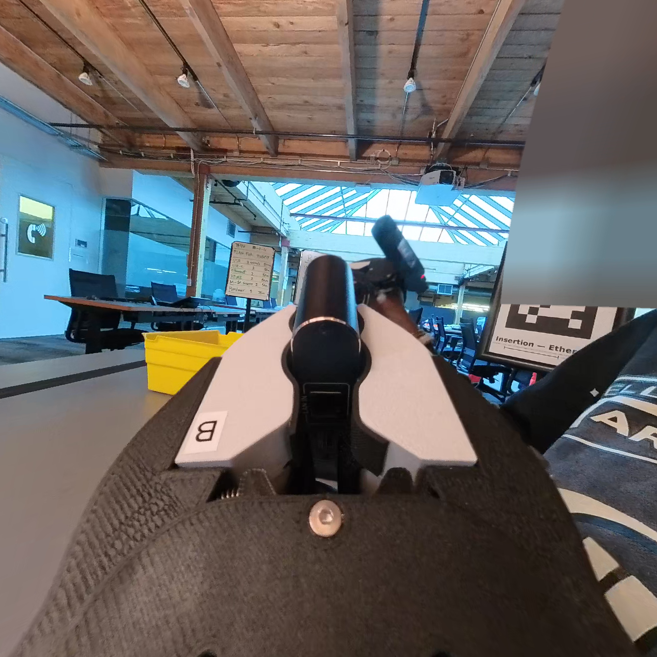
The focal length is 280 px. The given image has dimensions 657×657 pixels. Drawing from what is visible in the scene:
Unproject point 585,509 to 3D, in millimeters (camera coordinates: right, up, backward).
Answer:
(145, -102, -155)

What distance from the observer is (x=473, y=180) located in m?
3.948

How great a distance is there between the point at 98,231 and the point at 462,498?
656.1 cm

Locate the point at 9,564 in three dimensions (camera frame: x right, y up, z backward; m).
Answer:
(-0.196, -0.145, -0.169)

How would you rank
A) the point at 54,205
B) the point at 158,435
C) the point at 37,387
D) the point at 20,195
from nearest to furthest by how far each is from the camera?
the point at 158,435 < the point at 37,387 < the point at 20,195 < the point at 54,205

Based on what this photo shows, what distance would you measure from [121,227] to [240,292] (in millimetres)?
4800

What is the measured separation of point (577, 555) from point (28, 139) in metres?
6.120

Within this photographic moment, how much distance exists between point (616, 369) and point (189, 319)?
3.124 meters

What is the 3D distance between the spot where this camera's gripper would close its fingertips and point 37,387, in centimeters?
57.4

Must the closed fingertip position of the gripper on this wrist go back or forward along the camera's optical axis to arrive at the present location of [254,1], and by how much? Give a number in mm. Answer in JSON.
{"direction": "forward", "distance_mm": 2241}

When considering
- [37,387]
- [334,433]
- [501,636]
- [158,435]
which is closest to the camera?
[501,636]

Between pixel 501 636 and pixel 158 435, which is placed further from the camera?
pixel 158 435

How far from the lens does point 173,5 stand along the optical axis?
2499mm

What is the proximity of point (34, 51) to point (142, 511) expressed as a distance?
561.0cm

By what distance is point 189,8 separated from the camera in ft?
7.316

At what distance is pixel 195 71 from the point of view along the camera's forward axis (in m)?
3.218

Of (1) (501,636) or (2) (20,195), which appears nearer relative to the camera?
(1) (501,636)

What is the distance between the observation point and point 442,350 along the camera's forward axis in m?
4.585

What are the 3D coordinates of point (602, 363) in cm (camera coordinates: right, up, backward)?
(25.6, -3.2, -25.7)

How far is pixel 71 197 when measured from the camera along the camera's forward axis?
439.1cm

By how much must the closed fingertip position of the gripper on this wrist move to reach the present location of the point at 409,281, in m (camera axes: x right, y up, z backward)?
(0.125, 0.062, -0.279)

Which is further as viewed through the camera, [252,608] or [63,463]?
[63,463]

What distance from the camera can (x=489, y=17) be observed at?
2.253 m

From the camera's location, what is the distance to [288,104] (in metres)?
3.533

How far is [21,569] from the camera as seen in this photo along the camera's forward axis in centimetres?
16.7

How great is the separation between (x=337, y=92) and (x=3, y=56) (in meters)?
3.646

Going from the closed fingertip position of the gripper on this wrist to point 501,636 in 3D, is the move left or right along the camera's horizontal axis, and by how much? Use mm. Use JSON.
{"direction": "right", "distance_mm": 24}
